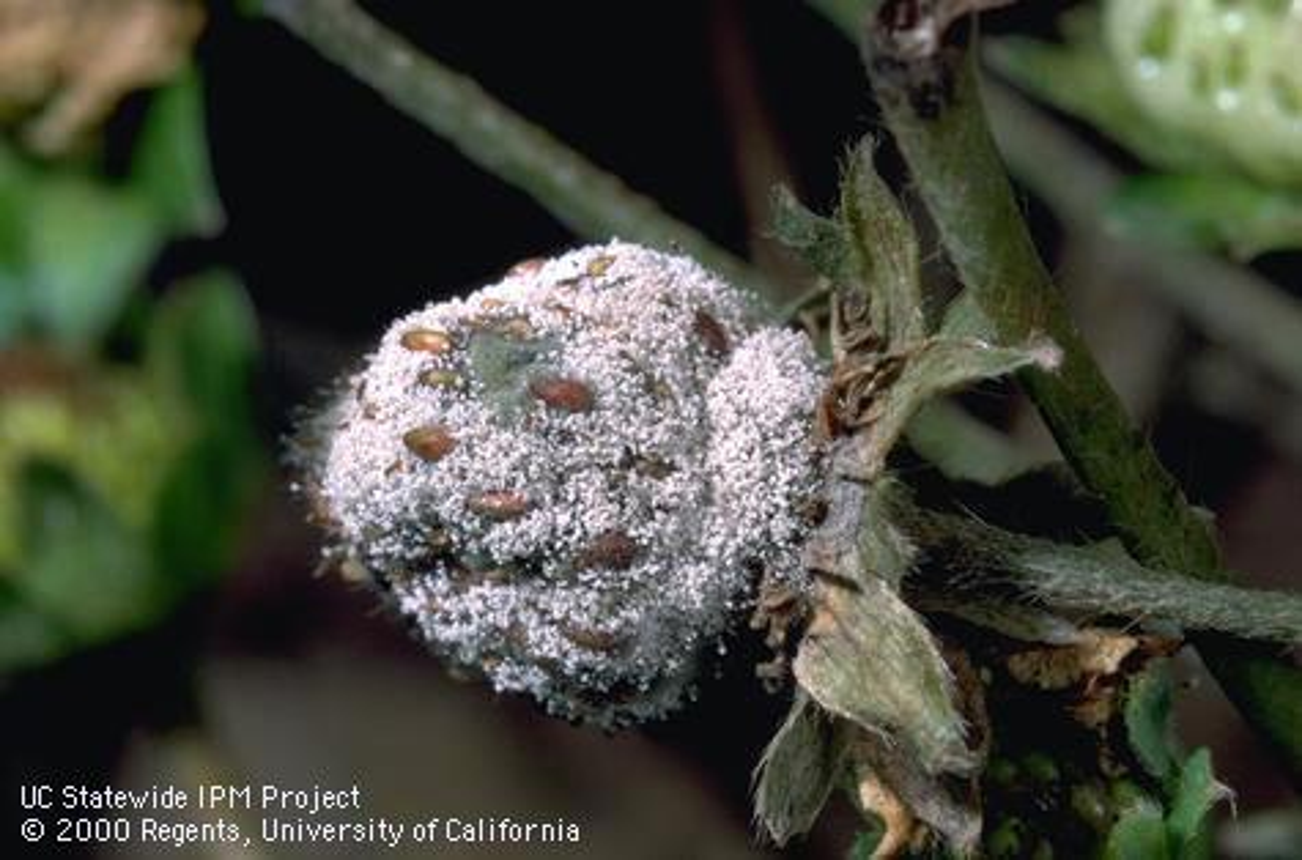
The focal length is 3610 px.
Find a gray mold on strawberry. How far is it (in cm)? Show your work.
Pixel: (574, 472)
Opposite edges: (327, 527), (809, 423)
Apparent size = √((809 − 327)² + (527 − 423)²) = 493 px
True size ≈ 2.1 cm
Depth = focal length × true size ÷ apparent size = 3610 × 2.1 ÷ 493 = 15.4 cm
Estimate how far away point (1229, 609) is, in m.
0.16
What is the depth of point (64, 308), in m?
0.22
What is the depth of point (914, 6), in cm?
14.2
